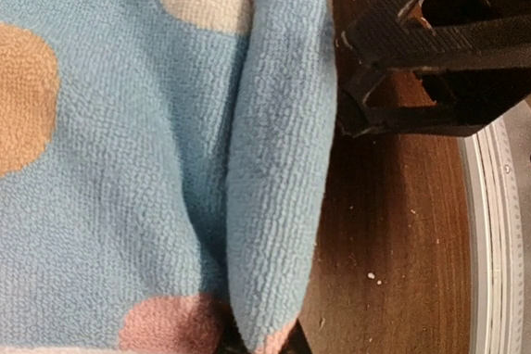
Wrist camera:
The towel at 145,114: nearer than 16 centimetres to the end effector's fingertips? Answer yes or no.
Yes.
